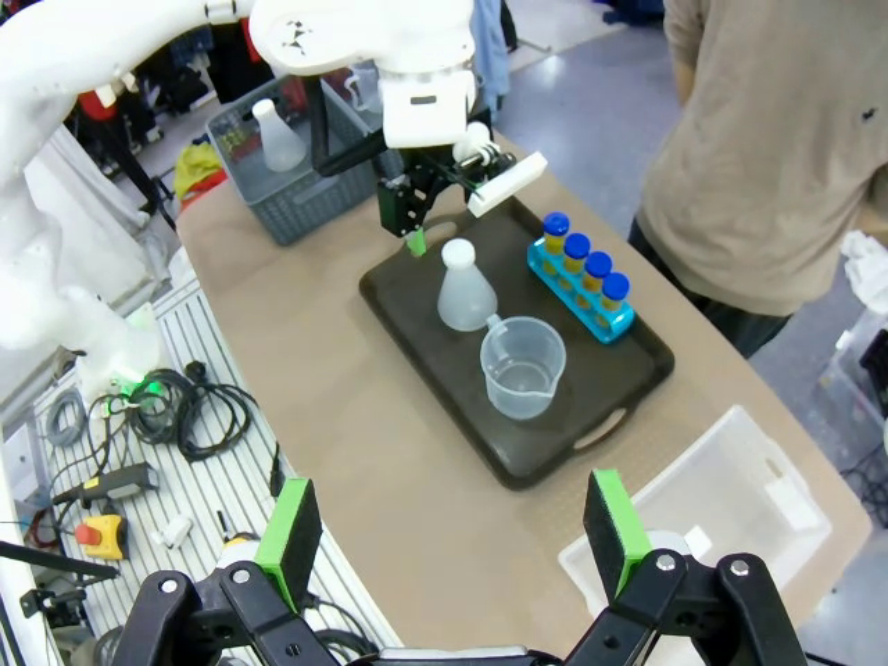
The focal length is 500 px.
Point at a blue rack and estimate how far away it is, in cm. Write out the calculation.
Position in the image: (618, 319)
Endpoints: (534, 242), (624, 332)
Apparent size = sqrt((624 - 534)^2 + (332 - 242)^2) = 127 px
Actual size ≈ 17.4 cm
Depth = focal length * actual size / apparent size = 500 * 17.4 / 127 = 68.5 cm
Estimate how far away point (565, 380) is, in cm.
65.7
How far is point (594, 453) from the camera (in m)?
0.614
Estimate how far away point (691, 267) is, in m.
0.728
